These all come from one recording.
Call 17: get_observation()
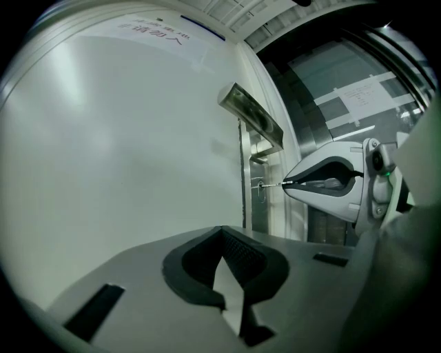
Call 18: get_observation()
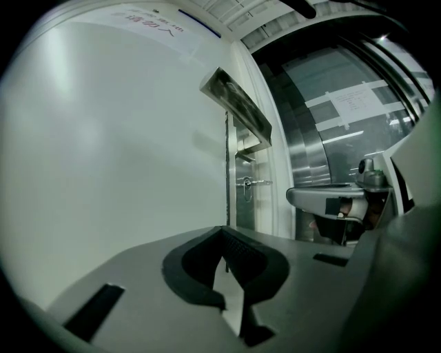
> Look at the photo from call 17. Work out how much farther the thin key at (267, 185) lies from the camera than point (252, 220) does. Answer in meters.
0.027 m
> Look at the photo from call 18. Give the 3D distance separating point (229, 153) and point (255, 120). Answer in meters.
0.066 m
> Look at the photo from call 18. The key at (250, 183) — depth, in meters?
0.169 m
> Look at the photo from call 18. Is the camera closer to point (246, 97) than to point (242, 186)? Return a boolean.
true
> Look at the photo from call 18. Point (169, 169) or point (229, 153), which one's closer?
point (169, 169)
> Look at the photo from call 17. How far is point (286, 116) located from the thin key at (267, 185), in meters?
0.258 m
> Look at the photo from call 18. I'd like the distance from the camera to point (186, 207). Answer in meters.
0.103 m
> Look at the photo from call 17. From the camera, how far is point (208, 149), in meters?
0.132 m
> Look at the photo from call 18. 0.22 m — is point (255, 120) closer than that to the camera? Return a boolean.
true
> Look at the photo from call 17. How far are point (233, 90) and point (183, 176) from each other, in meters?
0.095 m
